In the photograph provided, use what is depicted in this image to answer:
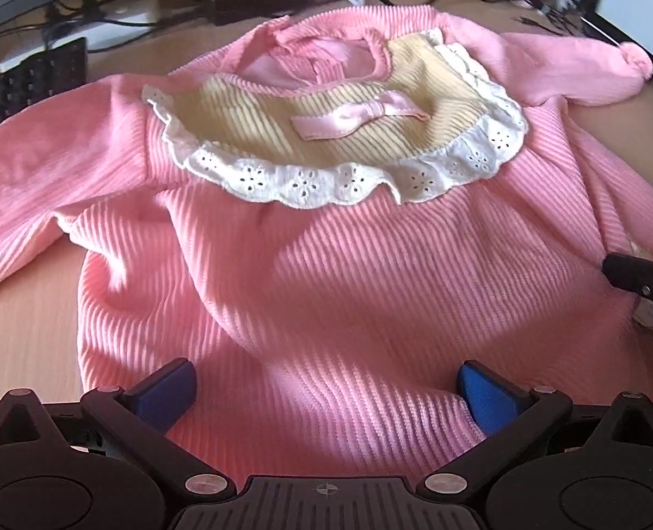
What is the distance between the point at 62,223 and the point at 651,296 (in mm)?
268

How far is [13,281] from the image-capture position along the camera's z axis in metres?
0.171

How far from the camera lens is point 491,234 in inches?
6.93

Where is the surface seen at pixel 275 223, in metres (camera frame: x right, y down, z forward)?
(-0.020, -0.017, 0.163)

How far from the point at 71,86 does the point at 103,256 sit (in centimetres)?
17.0

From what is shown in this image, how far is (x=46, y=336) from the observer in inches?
6.23

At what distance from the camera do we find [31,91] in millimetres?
217

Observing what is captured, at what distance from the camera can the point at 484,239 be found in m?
0.170

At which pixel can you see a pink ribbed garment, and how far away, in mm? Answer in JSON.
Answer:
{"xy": [324, 289], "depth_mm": 149}

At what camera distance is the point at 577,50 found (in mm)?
325

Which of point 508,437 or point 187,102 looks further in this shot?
point 187,102

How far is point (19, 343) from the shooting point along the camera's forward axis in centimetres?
15.4

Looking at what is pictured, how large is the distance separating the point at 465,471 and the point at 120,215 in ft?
0.503

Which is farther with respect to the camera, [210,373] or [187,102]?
[187,102]

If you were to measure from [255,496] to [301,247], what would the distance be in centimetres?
10.9

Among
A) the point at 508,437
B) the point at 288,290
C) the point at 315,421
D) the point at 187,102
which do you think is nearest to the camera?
the point at 508,437

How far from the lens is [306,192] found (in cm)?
17.0

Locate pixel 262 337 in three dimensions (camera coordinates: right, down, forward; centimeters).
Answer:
(-2.1, 2.3, 13.1)
